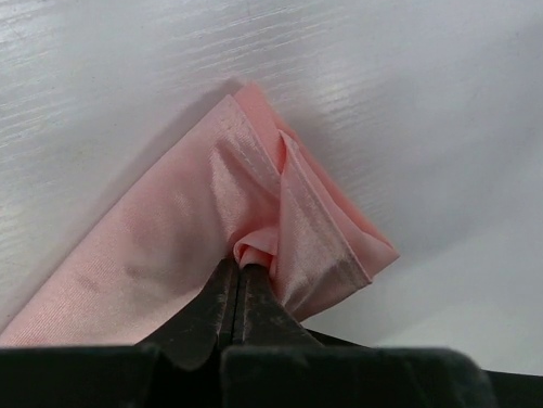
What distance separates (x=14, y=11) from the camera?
106 mm

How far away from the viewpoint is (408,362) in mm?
33

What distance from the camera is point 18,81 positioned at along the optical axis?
0.11 metres

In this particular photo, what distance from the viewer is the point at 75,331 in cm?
14.5

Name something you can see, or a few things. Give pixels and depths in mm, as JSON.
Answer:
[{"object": "napkin", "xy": [169, 249], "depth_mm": 143}]

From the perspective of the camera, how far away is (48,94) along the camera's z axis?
0.12 meters

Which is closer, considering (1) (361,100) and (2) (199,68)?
(2) (199,68)

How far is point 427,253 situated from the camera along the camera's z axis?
0.667 feet

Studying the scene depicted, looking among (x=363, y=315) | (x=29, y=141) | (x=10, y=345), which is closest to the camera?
(x=29, y=141)

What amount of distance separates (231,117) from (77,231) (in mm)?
63

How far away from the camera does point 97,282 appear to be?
0.461ft

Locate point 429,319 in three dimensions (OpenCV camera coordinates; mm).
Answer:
(86, 63, 229)

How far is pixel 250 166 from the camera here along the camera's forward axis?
0.449 ft

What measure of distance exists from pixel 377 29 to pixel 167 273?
0.11 m

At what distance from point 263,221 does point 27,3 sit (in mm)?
90

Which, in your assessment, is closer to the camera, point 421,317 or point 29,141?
point 29,141

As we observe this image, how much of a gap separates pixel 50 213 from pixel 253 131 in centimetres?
6.9

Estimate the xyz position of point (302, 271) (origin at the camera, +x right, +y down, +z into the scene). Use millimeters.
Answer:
(10, 22, 139)
